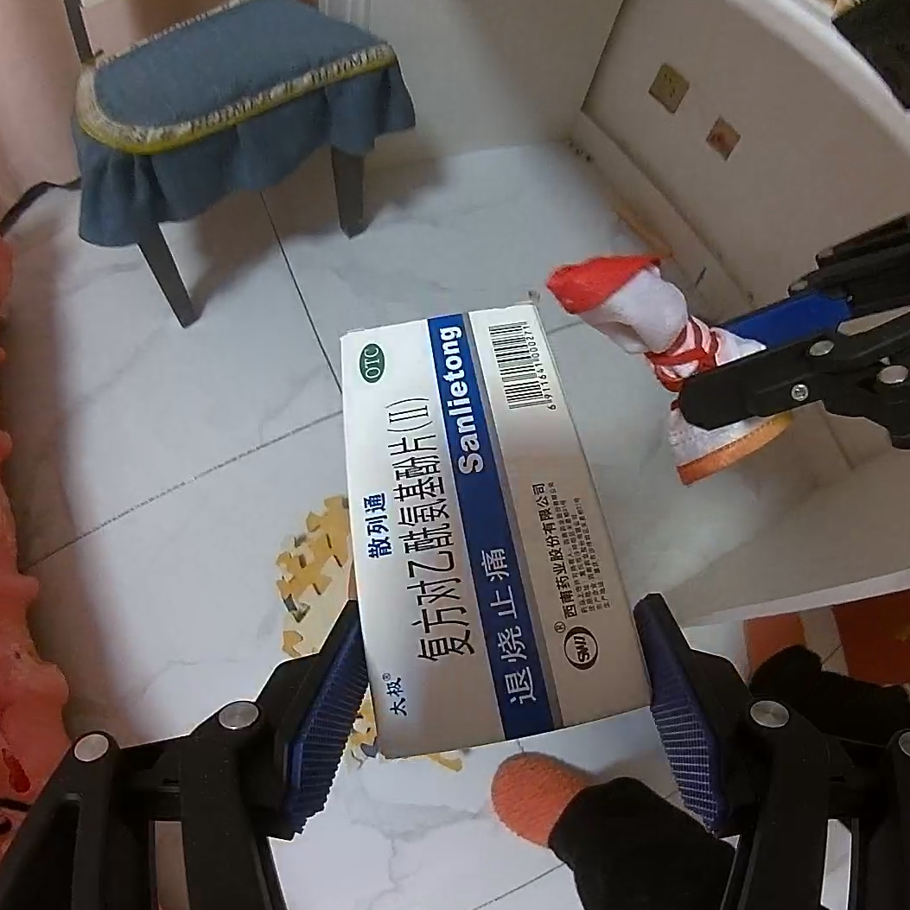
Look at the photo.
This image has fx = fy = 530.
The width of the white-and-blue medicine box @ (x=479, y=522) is 54 millimetres.
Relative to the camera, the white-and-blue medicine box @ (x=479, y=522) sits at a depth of 112 millimetres.
